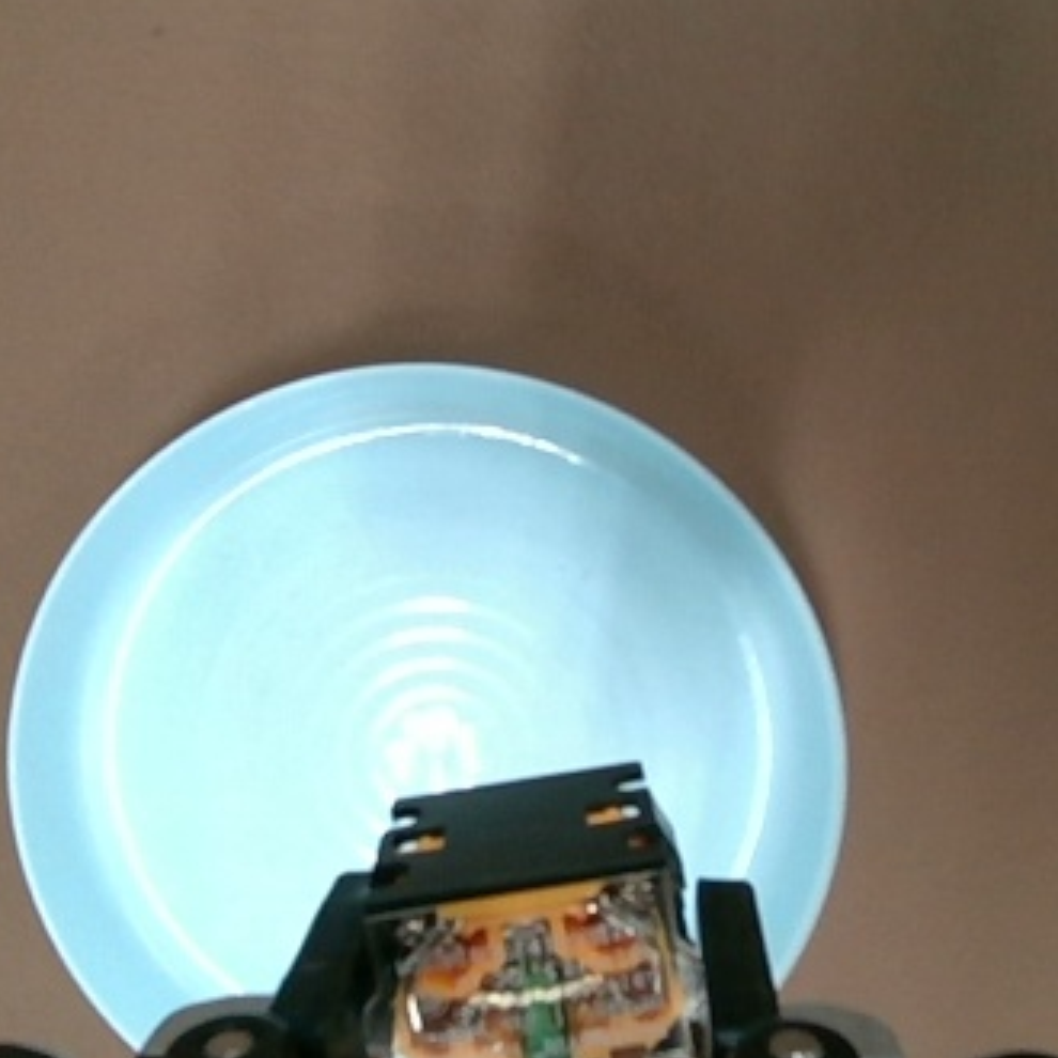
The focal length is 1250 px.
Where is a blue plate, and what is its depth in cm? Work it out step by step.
Pixel: (392, 581)
Opposite edges: (10, 732), (822, 643)
Size in pixels = sqrt((822 - 10)^2 + (732 - 643)^2) = 817 px
Real size ≈ 18.3 cm
Depth = focal length * real size / size in pixels = 1250 * 18.3 / 817 = 28.0 cm
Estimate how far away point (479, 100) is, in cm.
27.7
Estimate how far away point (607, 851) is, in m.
0.136
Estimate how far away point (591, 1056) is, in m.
0.122
